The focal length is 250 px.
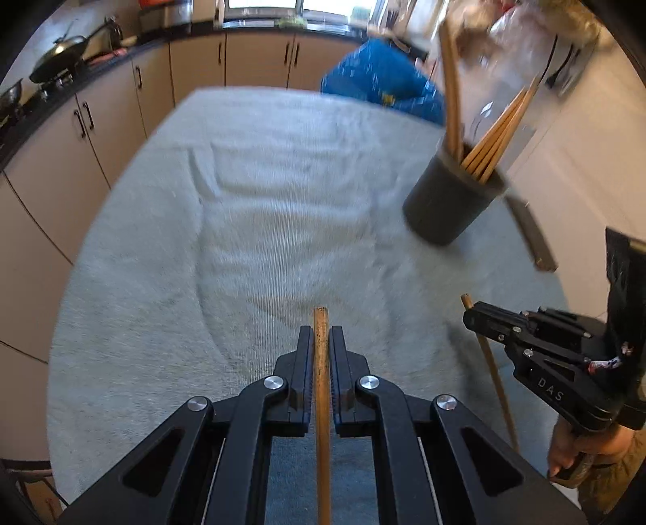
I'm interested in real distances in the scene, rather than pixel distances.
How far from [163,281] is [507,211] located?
51.4 cm

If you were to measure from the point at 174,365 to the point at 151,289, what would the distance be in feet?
0.22

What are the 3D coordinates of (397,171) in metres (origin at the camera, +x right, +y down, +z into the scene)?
(0.103, -0.135, 0.312)

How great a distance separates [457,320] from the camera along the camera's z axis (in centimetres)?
21.4

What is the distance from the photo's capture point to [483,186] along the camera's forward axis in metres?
0.17

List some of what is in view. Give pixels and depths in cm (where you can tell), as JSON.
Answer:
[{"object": "wok", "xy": [61, 57]}, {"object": "pale cloth-covered table", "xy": [263, 210], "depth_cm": 23.1}, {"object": "wooden chopstick", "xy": [322, 388]}, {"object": "blue bag", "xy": [384, 81], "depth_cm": 58.1}, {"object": "dark round holder", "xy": [450, 198], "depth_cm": 20.4}]

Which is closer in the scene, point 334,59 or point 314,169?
point 314,169

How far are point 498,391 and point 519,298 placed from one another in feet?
0.48

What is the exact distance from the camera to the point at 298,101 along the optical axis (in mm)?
371

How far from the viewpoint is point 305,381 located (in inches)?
3.15

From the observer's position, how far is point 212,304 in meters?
0.18

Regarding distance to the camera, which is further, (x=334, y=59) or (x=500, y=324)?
(x=334, y=59)

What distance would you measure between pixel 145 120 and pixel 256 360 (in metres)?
1.40

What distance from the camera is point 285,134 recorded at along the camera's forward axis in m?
0.31

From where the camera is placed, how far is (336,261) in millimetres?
219

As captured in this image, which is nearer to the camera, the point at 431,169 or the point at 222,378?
the point at 222,378

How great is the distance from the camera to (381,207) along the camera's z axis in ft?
0.88

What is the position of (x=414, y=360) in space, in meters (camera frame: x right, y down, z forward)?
(0.077, 0.075, 0.187)
